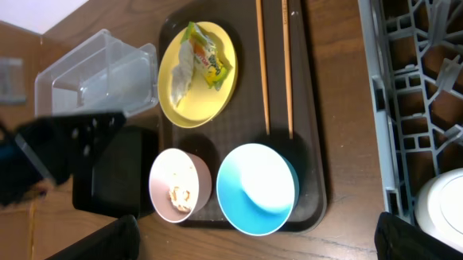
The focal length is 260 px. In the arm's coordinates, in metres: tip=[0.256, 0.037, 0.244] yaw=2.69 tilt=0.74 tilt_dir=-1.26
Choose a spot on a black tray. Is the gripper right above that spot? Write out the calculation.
Black tray: pixel (235, 128)
Where the gripper would land: (366, 187)
Error right in the image ≈ -0.192 m
Error up in the image ≈ 0.082 m
Image right, in the arm's axes = (cos(yaw), sin(yaw)) = (cos(2.69), sin(2.69)) = (-0.900, 0.436)
Image up, in the arm's axes = (-sin(yaw), cos(yaw)) = (-0.436, -0.900)
Move = error right × image right + error up × image up = -0.192 × (-0.900, 0.436) + 0.082 × (-0.436, -0.900) = (0.137, -0.158) m
Goal = tip + move = (0.256, 0.037) + (0.137, -0.158) = (0.393, -0.121) m
Distance to move = √(0.137² + (-0.158)²) = 0.209 m
Lined up (within 0.02 m)? 0.209 ≥ 0.02, so no
